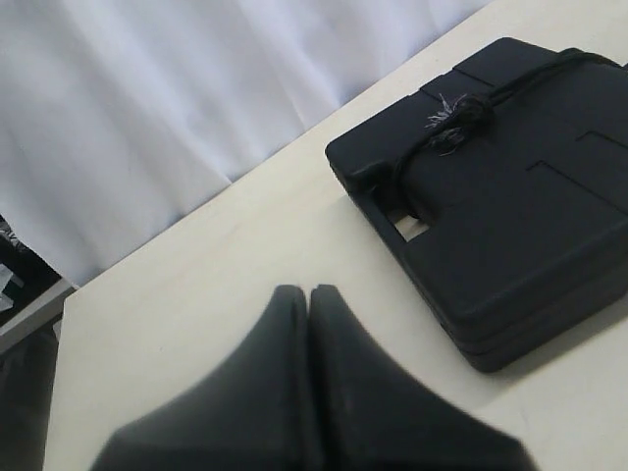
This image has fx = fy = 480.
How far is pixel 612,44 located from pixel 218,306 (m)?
Just about 0.484 m.
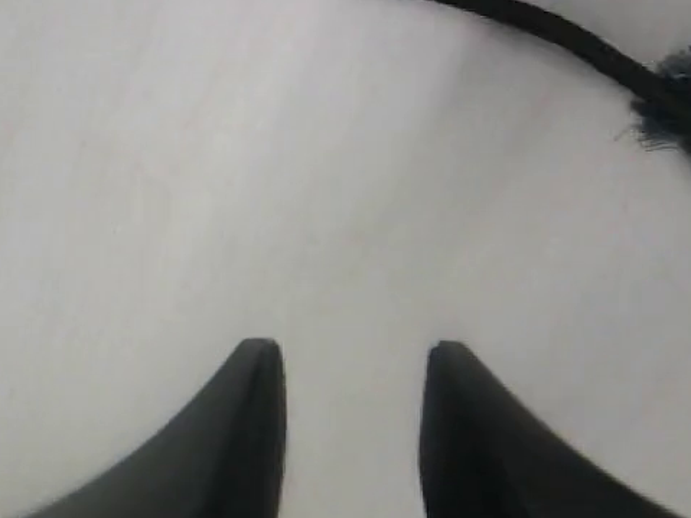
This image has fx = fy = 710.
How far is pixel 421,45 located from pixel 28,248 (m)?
Just about 0.183 m.
